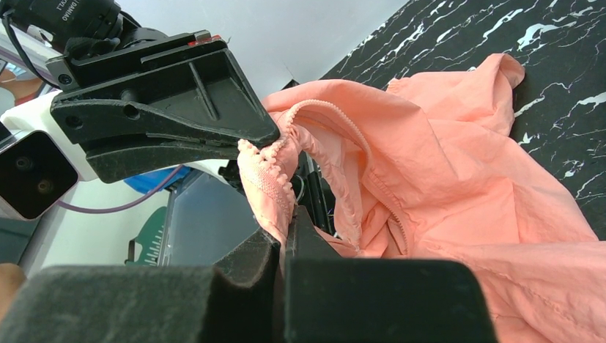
Can you tell how far the point at (536,256) is from the camera? Say it as you would aloud.
=> Two hundred eleven millimetres
The point at (139,146) vs the point at (209,23): is the first one nearer the camera?
=> Yes
Which one is more distant from the lens: the point at (214,51) or the point at (424,221)?
=> The point at (424,221)
